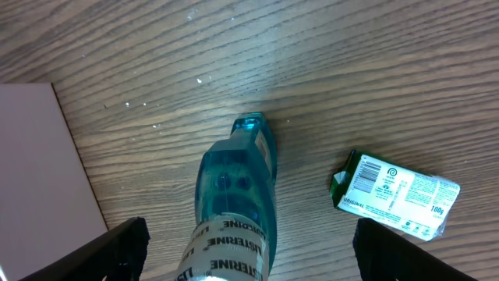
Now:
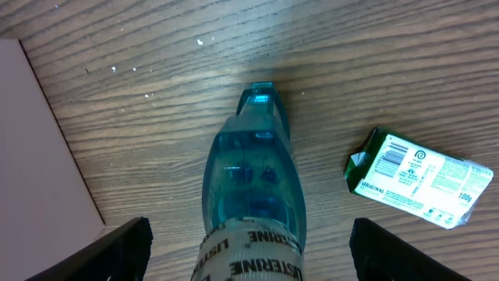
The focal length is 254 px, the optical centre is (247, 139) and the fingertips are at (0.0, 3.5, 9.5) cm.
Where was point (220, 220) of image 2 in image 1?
[205, 216]
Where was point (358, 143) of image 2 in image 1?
[340, 163]
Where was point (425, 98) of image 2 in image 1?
[395, 122]
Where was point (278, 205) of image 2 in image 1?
[250, 205]
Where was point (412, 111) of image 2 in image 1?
[385, 133]
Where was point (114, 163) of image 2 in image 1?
[125, 186]
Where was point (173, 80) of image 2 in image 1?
[177, 113]
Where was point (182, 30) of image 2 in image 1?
[184, 72]
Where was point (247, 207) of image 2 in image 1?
[226, 206]
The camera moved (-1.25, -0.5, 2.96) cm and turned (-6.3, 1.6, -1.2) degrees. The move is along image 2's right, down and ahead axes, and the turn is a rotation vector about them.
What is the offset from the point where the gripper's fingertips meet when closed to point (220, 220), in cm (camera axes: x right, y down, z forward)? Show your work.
Match in image 1: (205, 216)
Lens distortion: small
Without the rotation = (205, 216) rotated by (6.3, -1.6, 1.2) degrees = (198, 186)
Parallax in y = 186 - 220 = -34 px
Pixels from centre = 186 - 139 = 47 px
Depth = (focal length * move down - pixels from centre * move ahead) / parallax = (254 * (-0.5) - 47 * 2.96) / (-34) = (-127 - 139.12) / (-34) = -266.12 / (-34) = 7.8 cm
Right of the camera = (x - centre x) * depth / focal length = (220 - 247) * 7.8 / 254 = -0.8 cm
Down from the camera = (y - centre y) * depth / focal length = (220 - 139) * 7.8 / 254 = 2.5 cm
Offset = (right, down, depth) - fingertips = (-0.8, 2.5, 7.8) - (0.0, 3.5, 9.5) = (-0.8, -1.0, -1.7) cm
Would closing now pinch that exact spot? maybe
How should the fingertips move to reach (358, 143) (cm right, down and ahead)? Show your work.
Match in image 1: (340, 163)
Lens distortion: small
Without the rotation = (340, 163) rotated by (6.3, -1.6, 1.2) degrees = (331, 137)
Parallax in x = 331 - 358 = -27 px
Pixels from centre = 331 - 247 = 84 px
Depth = (focal length * move right - pixels from centre * move ahead) / parallax = (254 * (-1.25) - 84 * 2.96) / (-27) = (-317.5 - 248.64) / (-27) = -566.14 / (-27) = 21.0 cm
Right of the camera = (x - centre x) * depth / focal length = (358 - 247) * 21.0 / 254 = 9.2 cm
Down from the camera = (y - centre y) * depth / focal length = (143 - 139) * 21.0 / 254 = 0.3 cm
Offset = (right, down, depth) - fingertips = (9.2, 0.3, 21.0) - (0.0, 3.5, 9.5) = (9.2, -3.2, 11.5) cm
Would closing now pinch that exact spot? no
